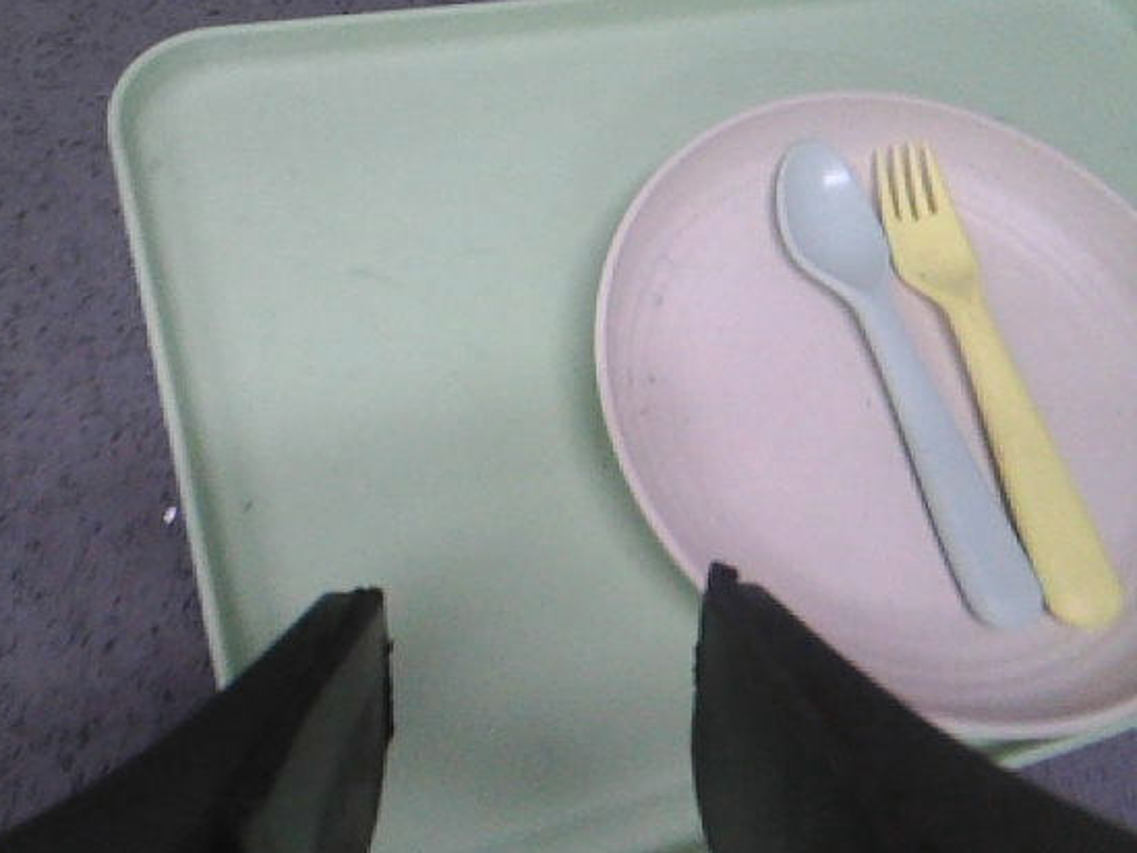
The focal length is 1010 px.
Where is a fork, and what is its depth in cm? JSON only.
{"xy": [935, 255], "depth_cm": 32.7}
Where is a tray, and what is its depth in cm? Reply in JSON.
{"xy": [377, 201], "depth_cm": 30.6}
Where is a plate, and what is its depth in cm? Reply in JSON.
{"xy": [750, 421], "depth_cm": 29.5}
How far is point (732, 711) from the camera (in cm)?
10.3
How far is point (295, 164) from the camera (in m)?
0.305
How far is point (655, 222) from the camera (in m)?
0.298
